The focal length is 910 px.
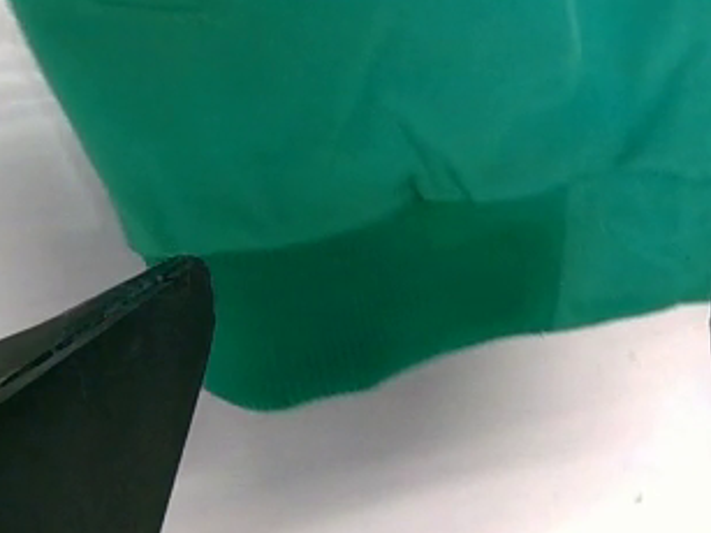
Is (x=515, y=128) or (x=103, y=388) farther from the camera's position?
(x=515, y=128)

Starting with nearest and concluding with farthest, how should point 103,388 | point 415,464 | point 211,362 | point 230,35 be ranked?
1. point 103,388
2. point 230,35
3. point 211,362
4. point 415,464

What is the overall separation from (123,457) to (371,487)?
12.5 centimetres

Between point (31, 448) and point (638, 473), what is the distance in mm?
199

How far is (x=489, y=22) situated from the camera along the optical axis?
6.85 inches

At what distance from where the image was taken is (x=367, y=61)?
6.76 inches

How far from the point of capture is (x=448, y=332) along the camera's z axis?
0.695 feet

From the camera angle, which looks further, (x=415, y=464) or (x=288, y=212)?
(x=415, y=464)

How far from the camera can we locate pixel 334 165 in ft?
0.582

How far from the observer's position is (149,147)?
174mm

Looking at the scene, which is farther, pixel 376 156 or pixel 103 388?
pixel 376 156

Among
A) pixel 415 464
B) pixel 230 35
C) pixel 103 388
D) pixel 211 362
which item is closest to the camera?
pixel 103 388

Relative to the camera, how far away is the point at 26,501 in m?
0.102

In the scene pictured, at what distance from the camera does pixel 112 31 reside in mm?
165

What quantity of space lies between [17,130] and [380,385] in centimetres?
10.0

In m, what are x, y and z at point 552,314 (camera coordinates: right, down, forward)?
(0.047, 0.011, 0.216)

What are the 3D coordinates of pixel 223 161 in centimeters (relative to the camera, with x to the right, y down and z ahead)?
(-2.4, -2.0, 17.5)

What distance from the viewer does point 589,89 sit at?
0.185m

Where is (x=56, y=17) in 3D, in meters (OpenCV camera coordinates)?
(-0.051, -0.043, 0.163)

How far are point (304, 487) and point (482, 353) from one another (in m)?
0.055

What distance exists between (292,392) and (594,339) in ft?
0.262

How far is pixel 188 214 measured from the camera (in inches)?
7.06
